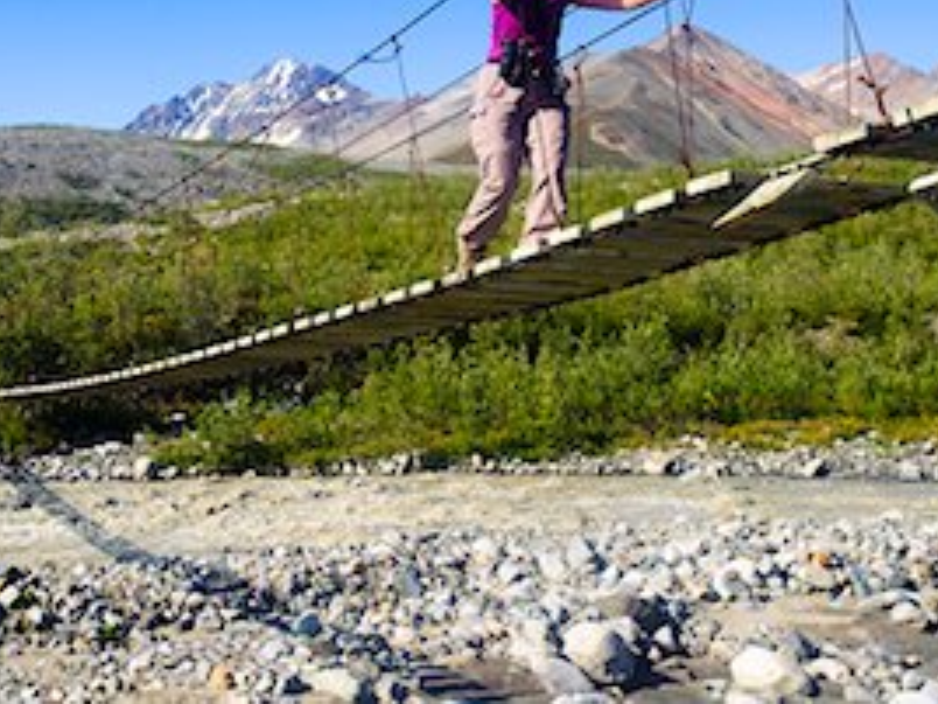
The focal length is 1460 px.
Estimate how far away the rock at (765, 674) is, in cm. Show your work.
Opposite edges: (728, 664), (813, 687)
True span: about 35.8 cm
Span in pixels = sqrt((813 - 728)^2 + (687 - 664)^2) = 88 px
Depth = focal length * true span / span in pixels = 1460 * 35.8 / 88 = 594.0 cm
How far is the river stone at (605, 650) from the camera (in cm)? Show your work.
Opposite edges: (570, 624), (636, 684)
True span: about 38.1 cm
Span in pixels = sqrt((636 - 570)^2 + (684 - 624)^2) = 89 px
Depth = focal length * true span / span in pixels = 1460 * 38.1 / 89 = 625.0 cm
